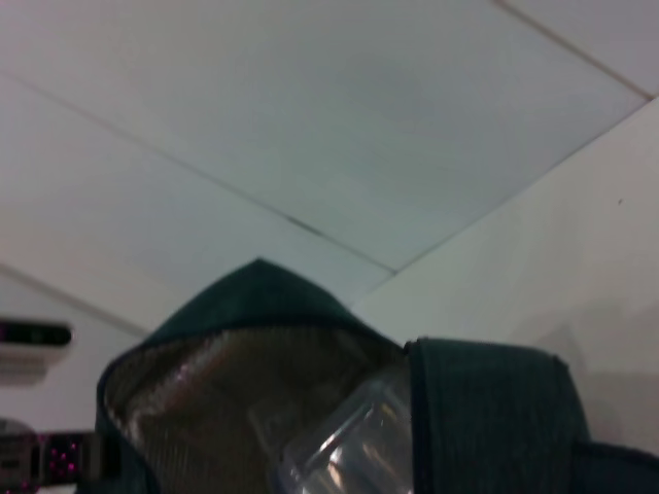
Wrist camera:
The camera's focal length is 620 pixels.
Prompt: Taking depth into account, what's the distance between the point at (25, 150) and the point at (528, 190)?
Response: Roughly 0.56 m

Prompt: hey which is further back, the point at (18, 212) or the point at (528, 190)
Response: The point at (18, 212)

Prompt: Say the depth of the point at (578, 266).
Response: Roughly 0.41 m

